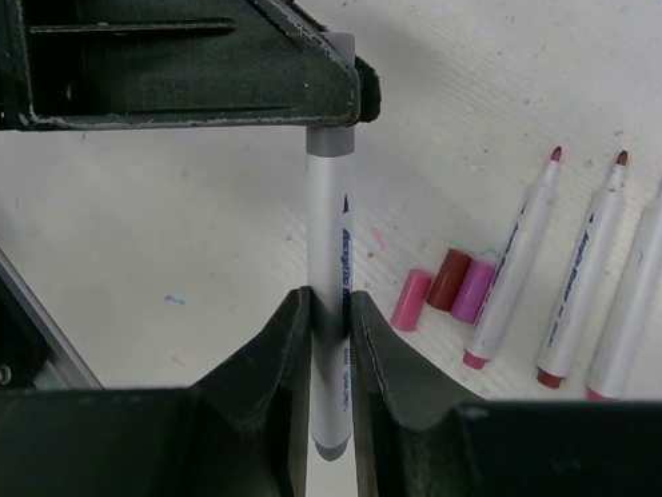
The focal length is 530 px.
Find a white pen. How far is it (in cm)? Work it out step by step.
Location: (583, 277)
Edge pixels: (547, 386), (625, 152)
Size in the image = √((625 - 547)² + (386 - 152)²) = 247 px
True size ≈ 11.1 cm
Distance = focal length · true size / size in the image = 530 · 11.1 / 247 = 23.8 cm
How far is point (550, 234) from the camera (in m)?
0.25
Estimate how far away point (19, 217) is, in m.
0.39
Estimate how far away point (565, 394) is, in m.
0.24
